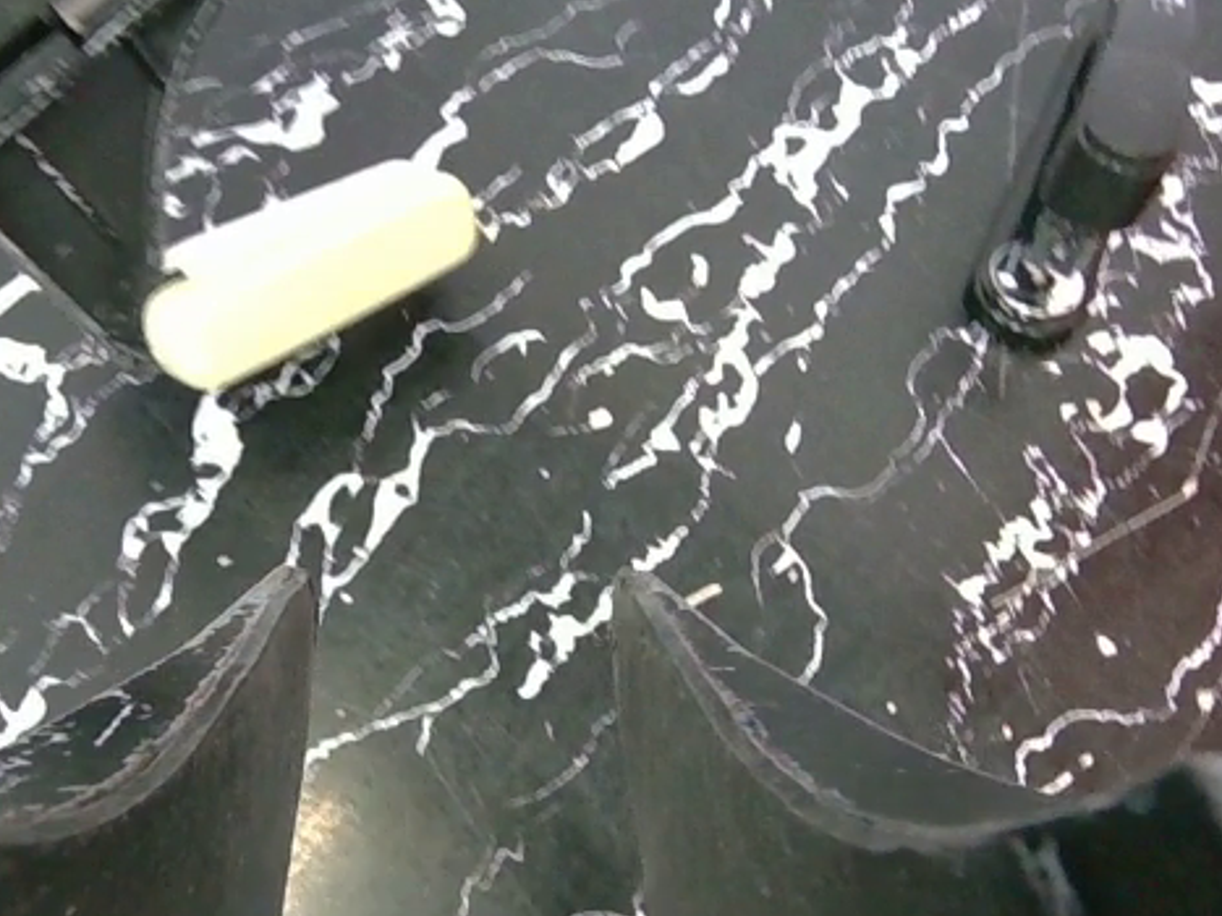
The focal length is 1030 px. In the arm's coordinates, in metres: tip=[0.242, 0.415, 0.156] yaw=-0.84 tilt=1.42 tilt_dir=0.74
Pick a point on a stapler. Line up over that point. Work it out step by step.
Stapler: at (1113, 140)
Going straight down, the gripper lands at: (520, 819)
Error right in the picture ≈ 0.169 m
Error up in the picture ≈ 0.156 m
Picture right, in the arm's axes = (cos(yaw), sin(yaw)) = (cos(-0.84), sin(-0.84)) = (0.667, -0.745)
Picture up, in the arm's axes = (-sin(yaw), cos(yaw)) = (0.745, 0.667)
Move = error right * picture right + error up * picture up = 0.169 * (0.667, -0.745) + 0.156 * (0.745, 0.667) = (0.229, -0.022) m
Goal = tip + move = (0.242, 0.415) + (0.229, -0.022) = (0.471, 0.393) m
Distance to move = sqrt(0.229^2 + (-0.022)^2) = 0.230 m
Lined up before moving (within 0.02 m)? 0.230 >= 0.02, so no
